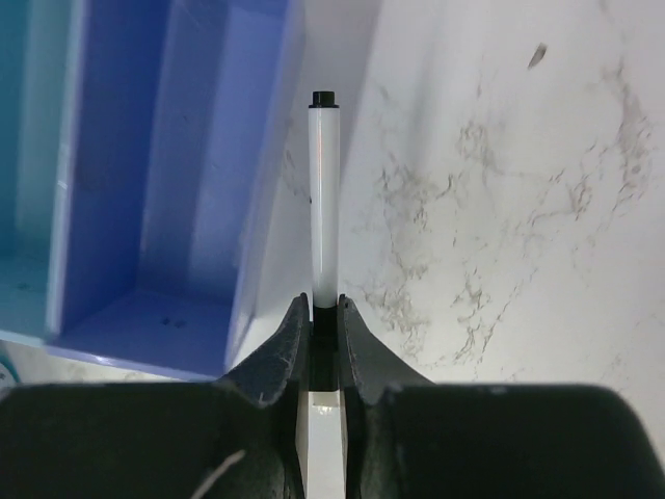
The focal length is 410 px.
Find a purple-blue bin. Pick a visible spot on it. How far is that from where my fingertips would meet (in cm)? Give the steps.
Where the fingertips would meet: at (325, 307), depth ~ 14.9 cm
Purple-blue bin: at (181, 85), depth ~ 21.3 cm
Forward = object depth - fingertip depth = 21.3 - 14.9 = 6.4 cm
Right of the fingertips ~ -7.7 cm
Down from the fingertips ~ -10.8 cm
Total distance = sqrt(forward**2 + right**2 + down**2) = sqrt(6.4**2 + (-7.7)**2 + (-10.8)**2) = 14.7 cm
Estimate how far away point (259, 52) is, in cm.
20.9
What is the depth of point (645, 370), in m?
0.24
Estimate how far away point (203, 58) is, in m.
0.21
